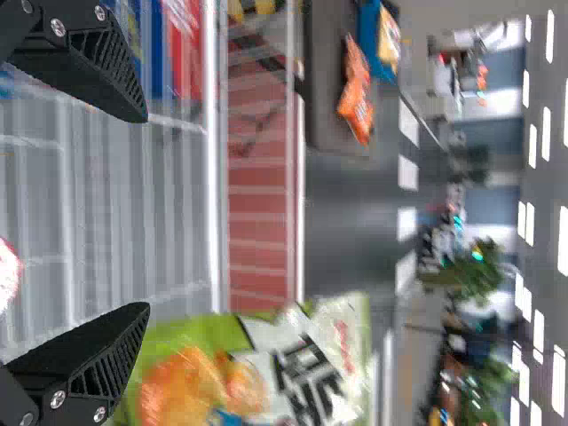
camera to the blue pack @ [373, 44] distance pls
Approx. 1345 mm.
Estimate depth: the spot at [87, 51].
Approx. 109 mm.
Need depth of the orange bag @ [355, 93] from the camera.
Approx. 1193 mm.
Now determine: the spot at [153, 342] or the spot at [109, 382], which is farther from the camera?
The spot at [153, 342].
